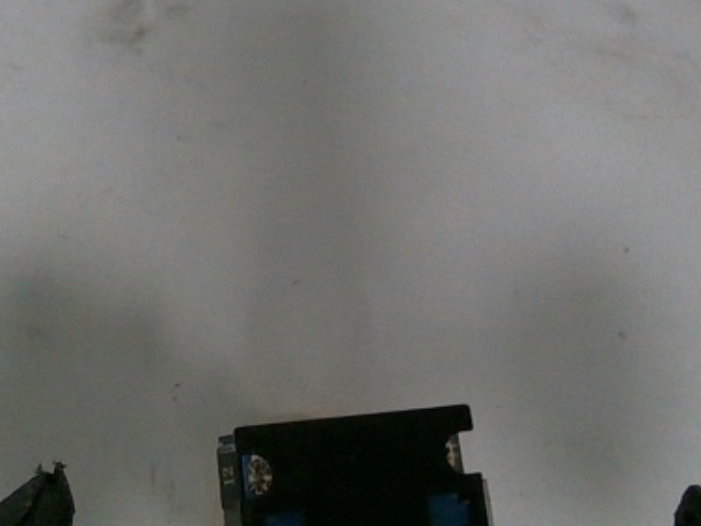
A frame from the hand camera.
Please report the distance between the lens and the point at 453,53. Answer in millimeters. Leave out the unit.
201

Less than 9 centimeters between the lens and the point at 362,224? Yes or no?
no

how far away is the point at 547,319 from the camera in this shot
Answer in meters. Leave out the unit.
0.182

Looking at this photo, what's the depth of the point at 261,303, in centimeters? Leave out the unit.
17.2

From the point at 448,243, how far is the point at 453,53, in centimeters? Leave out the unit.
5.3

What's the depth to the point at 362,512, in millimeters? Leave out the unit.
95

